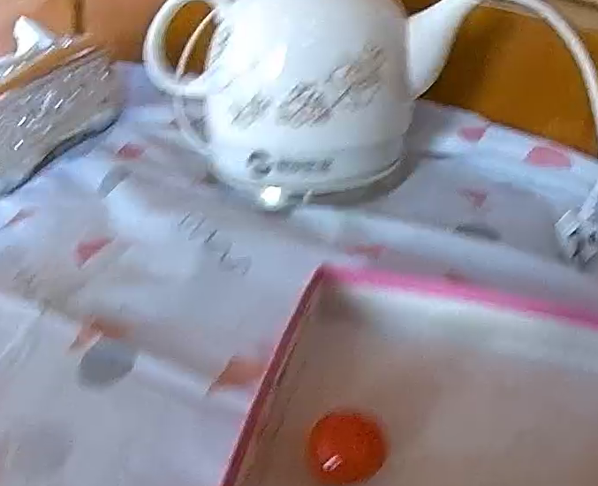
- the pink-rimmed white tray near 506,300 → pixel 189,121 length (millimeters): 339
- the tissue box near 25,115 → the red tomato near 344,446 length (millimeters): 419
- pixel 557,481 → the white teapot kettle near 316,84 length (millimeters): 261
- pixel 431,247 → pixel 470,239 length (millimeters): 26
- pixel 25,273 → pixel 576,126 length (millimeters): 434
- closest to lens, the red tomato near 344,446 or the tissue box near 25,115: red tomato
